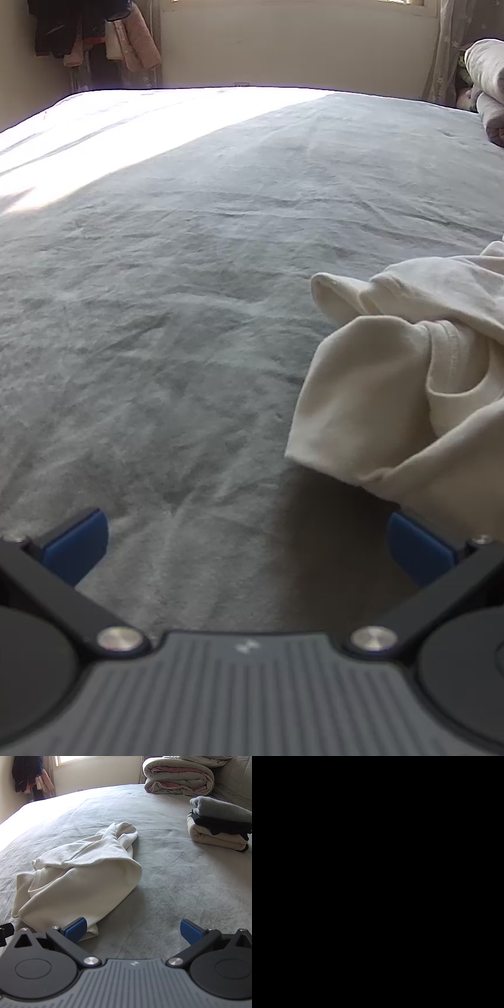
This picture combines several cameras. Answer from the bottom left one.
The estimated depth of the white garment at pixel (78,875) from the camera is 22 cm.
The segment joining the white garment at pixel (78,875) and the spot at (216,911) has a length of 23 cm.
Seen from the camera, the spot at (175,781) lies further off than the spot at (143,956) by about 60 cm.
